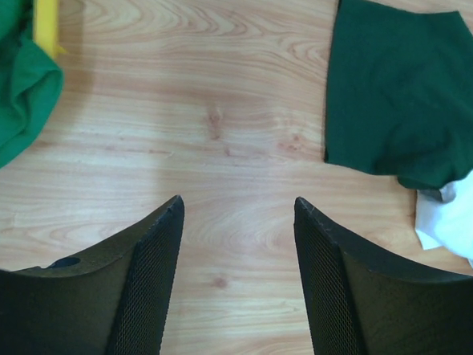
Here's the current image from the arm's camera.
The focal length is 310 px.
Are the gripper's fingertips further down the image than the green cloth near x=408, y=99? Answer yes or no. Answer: Yes.
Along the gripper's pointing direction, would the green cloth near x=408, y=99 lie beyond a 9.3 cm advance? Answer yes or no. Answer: Yes.
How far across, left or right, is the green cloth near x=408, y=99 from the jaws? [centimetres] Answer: 19.4 to the right
